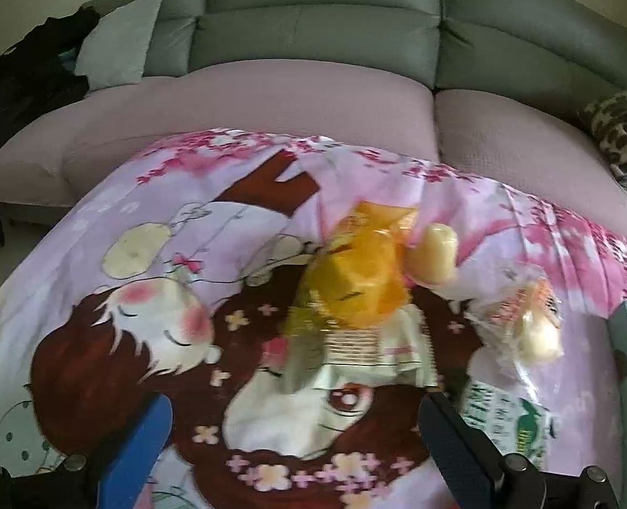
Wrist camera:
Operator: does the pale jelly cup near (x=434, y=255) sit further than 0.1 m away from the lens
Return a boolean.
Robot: True
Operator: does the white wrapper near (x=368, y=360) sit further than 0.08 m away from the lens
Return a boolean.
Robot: True
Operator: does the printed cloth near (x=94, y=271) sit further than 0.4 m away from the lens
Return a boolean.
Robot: False
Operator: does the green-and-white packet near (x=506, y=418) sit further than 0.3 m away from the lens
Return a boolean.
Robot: False
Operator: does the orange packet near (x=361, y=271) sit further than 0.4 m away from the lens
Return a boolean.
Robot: False
